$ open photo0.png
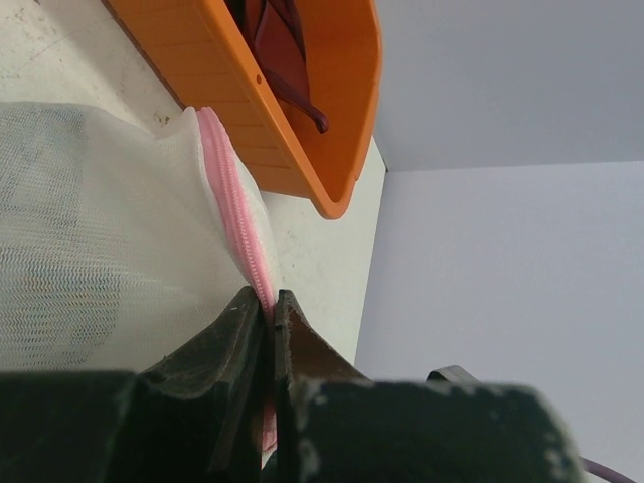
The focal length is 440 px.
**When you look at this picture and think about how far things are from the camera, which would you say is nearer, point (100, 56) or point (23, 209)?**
Point (23, 209).

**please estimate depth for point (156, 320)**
Around 6.8 inches.

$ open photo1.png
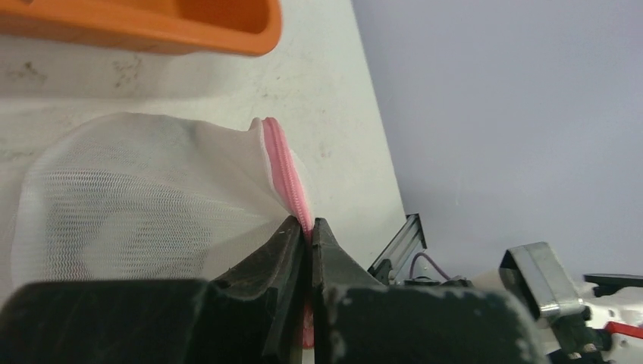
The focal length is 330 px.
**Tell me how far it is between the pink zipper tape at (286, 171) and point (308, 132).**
Around 14.3 inches.

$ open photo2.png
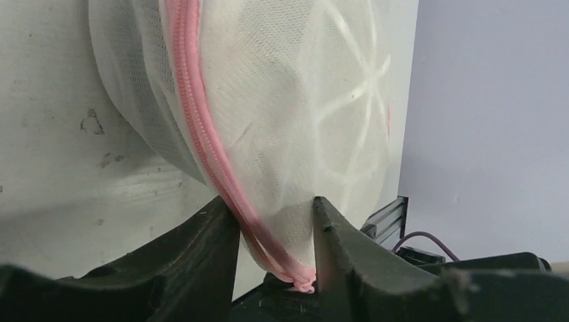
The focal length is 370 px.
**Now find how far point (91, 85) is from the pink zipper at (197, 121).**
Around 4.1 inches.

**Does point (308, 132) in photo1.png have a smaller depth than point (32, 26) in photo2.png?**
No.

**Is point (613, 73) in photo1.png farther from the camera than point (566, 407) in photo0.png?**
No.

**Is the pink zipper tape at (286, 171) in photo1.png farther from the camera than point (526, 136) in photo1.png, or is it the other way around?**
Point (526, 136) in photo1.png.

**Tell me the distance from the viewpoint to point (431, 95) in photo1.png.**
Around 27.3 inches.

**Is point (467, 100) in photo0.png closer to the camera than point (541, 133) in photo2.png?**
No.

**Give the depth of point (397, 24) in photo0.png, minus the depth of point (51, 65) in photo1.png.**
17.4 inches.

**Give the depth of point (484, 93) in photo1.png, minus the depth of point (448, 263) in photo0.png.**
-9.8 inches.

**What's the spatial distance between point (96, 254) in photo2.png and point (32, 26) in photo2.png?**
Around 4.5 inches.

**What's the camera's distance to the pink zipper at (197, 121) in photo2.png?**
Around 4.2 inches.

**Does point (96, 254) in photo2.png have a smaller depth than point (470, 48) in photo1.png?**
Yes.

